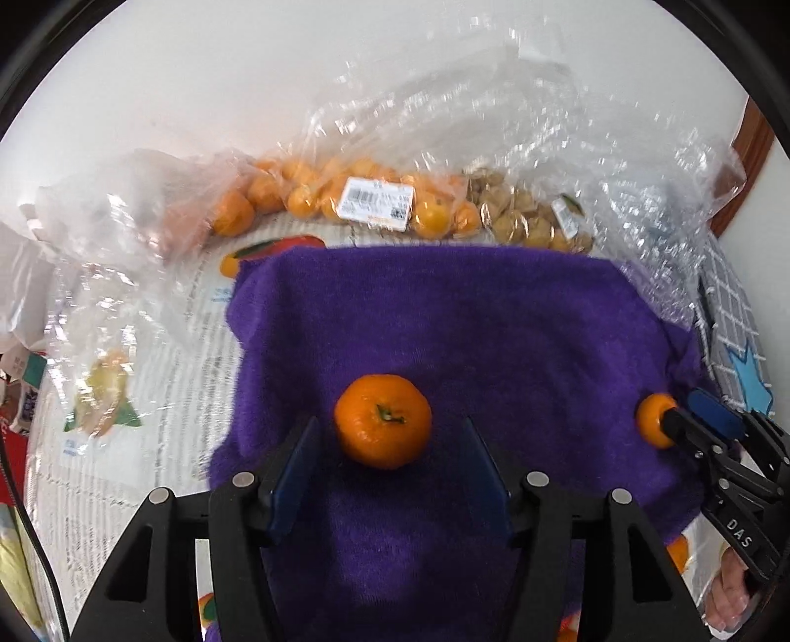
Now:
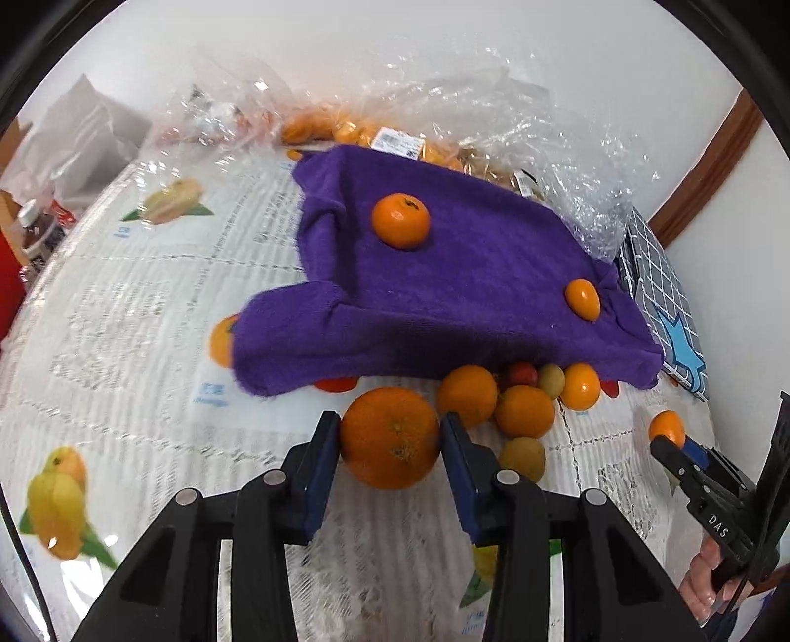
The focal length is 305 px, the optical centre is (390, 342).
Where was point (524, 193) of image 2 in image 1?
[568, 234]
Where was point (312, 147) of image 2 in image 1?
[259, 237]
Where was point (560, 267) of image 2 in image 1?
[628, 355]
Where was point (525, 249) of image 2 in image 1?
[583, 347]
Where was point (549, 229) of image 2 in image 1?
[610, 290]
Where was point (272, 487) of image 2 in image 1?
on the gripper
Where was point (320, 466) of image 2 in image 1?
on the gripper
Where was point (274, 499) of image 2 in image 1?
on the gripper
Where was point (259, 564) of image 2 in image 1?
on the gripper
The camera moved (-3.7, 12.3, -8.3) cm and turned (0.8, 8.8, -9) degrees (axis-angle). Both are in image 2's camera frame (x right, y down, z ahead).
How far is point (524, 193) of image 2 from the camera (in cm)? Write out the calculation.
Match in image 1: (568, 234)
Lens distortion: too large to triangulate
Estimated depth ≈ 33.4 cm
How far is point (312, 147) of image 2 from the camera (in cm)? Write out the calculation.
Match in image 1: (259, 237)
Lens distortion: too large to triangulate
Estimated depth ≈ 29.8 cm
